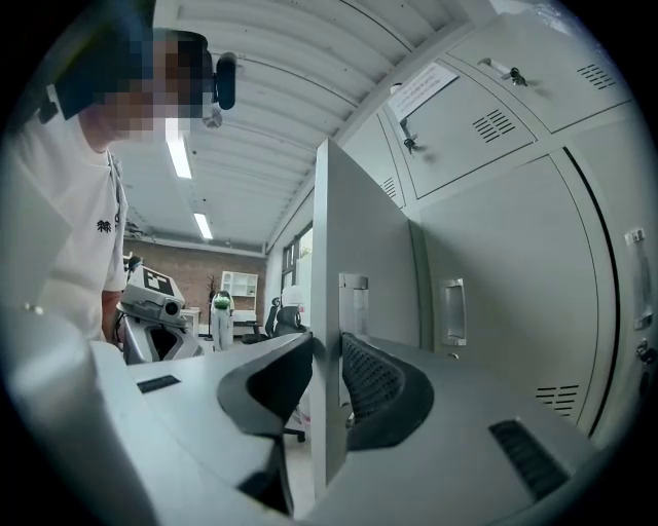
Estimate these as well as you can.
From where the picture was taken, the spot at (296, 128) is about 1.38 meters away.
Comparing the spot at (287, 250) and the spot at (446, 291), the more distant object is the spot at (287, 250).
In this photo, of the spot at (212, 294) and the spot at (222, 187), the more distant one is the spot at (212, 294).
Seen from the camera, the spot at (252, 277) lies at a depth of 4.32 meters.
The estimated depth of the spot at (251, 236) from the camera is 3.99 meters.
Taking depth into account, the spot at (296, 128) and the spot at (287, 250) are 3.09 meters apart.
